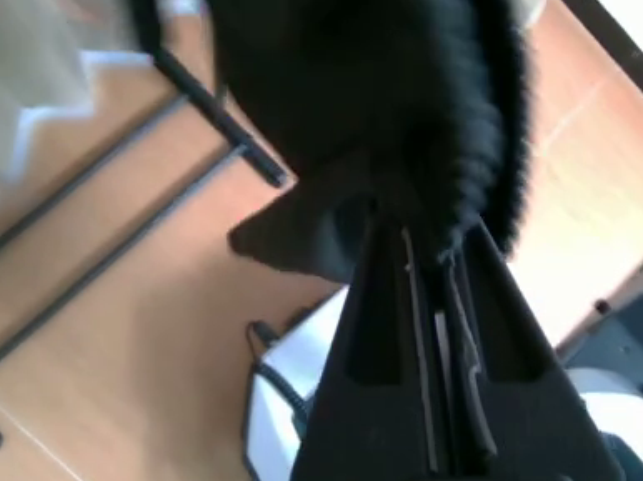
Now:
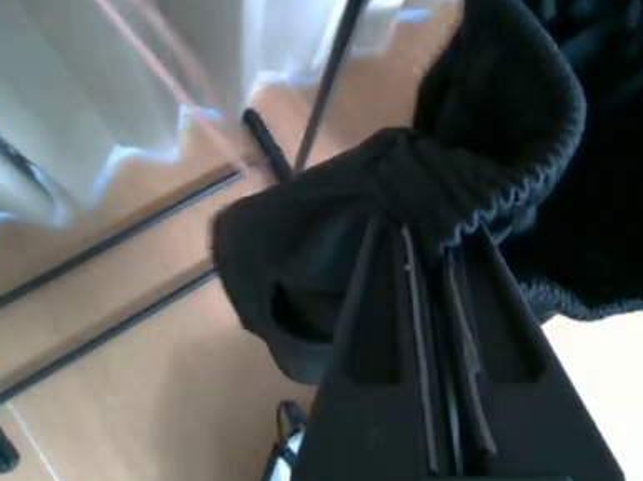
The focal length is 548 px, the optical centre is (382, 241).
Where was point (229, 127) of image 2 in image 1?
[139, 69]
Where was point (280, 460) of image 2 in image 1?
[258, 376]
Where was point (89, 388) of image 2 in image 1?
[56, 356]
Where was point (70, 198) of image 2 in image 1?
out of view
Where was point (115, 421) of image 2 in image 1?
[91, 382]
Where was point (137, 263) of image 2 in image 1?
[75, 224]
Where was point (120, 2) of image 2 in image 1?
out of view
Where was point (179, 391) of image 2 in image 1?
[148, 341]
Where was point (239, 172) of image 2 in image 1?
[160, 113]
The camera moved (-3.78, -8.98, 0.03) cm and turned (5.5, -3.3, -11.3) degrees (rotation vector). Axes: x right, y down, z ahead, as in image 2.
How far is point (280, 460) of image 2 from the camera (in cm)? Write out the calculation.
Same point in image 1: (258, 376)
Lens distortion: small
With the camera's turn undone = (258, 376) rotated by (-5.5, 3.3, 11.3) degrees = (258, 406)
Shift in y = 406 - 460 = -54 px
Pixels from centre = 406 - 241 = 165 px
Depth = (focal length * move down - pixels from centre * move ahead) / shift = (548 * (-8.98) - 165 * 0.03) / (-54) = (-4921.04 - 4.95) / (-54) = -4925.99 / (-54) = 91.2 cm
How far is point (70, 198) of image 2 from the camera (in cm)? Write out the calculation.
Same point in image 1: out of view, so can't triangulate
Depth by eye: about 108.9 cm
